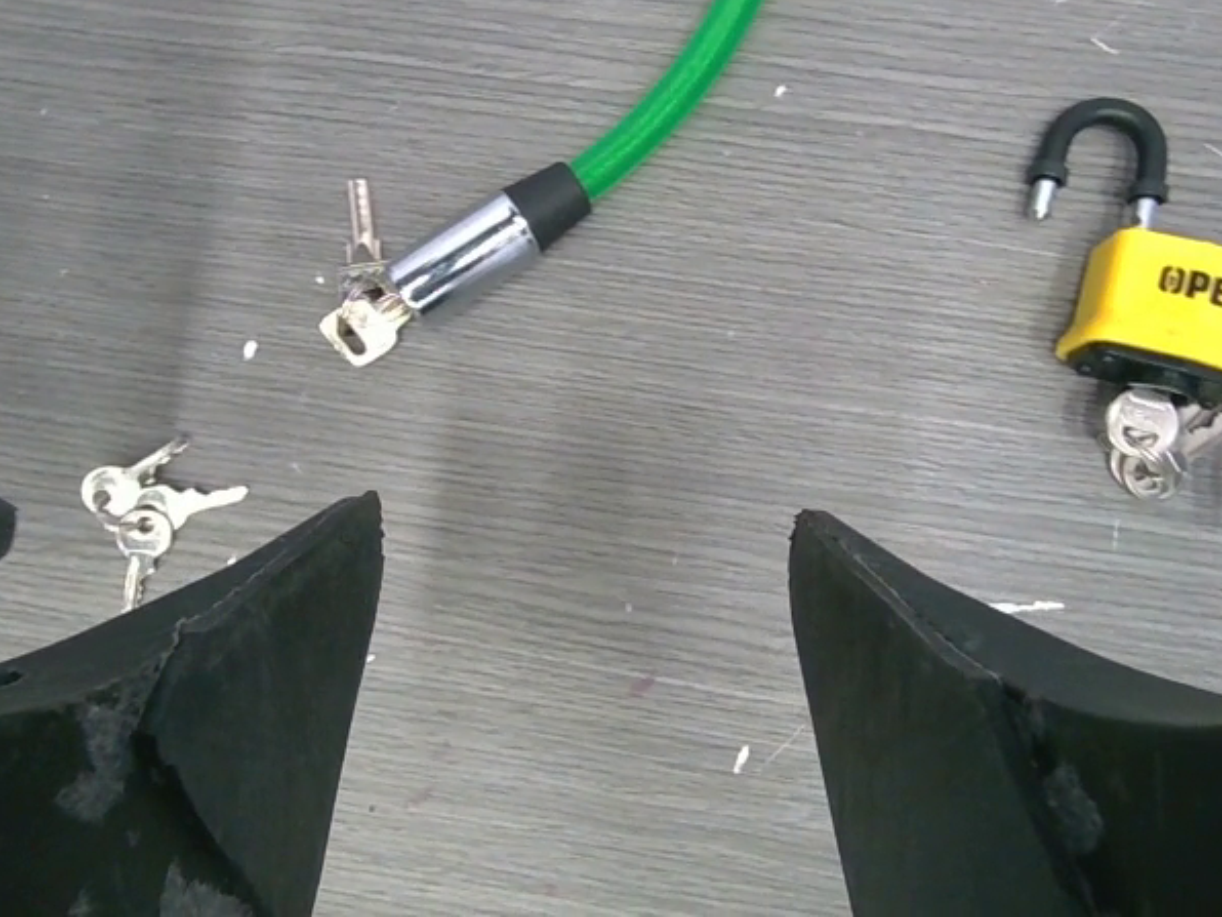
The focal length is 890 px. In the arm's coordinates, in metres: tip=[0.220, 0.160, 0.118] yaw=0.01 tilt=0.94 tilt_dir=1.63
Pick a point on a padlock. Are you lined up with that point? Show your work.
Padlock: pixel (1177, 312)
Where the gripper would land if lowered straight down: (604, 508)
Gap right in the image ≈ 0.150 m
Gap up in the image ≈ 0.054 m
Image right, in the arm's axes = (cos(yaw), sin(yaw)) = (cos(0.01), sin(0.01)) = (1.000, 0.010)
Image up, in the arm's axes = (-sin(yaw), cos(yaw)) = (-0.010, 1.000)
Move = gap right · image right + gap up · image up = 0.150 · (1.000, 0.010) + 0.054 · (-0.010, 1.000) = (0.149, 0.056) m
New position = tip + move = (0.220, 0.160) + (0.149, 0.056) = (0.369, 0.216) m
Length of the move = √(0.149² + 0.056²) = 0.159 m
Lined up (within 0.02 m)? 0.159 ≥ 0.02, so no
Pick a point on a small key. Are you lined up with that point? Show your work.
Small key: pixel (144, 528)
Where the gripper would land if lowered straight down: (604, 508)
Gap right in the image ≈ -0.135 m
Gap up in the image ≈ -0.007 m
Image right, in the arm's axes = (cos(yaw), sin(yaw)) = (cos(0.01), sin(0.01)) = (1.000, 0.010)
Image up, in the arm's axes = (-sin(yaw), cos(yaw)) = (-0.010, 1.000)
Move = gap right · image right + gap up · image up = -0.135 · (1.000, 0.010) + (-0.007) · (-0.010, 1.000) = (-0.135, -0.008) m
New position = tip + move = (0.220, 0.160) + (-0.135, -0.008) = (0.085, 0.152) m
Length of the move = √((-0.135)² + (-0.008)²) = 0.135 m
Lined up (within 0.02 m)? 0.135 ≥ 0.02, so no
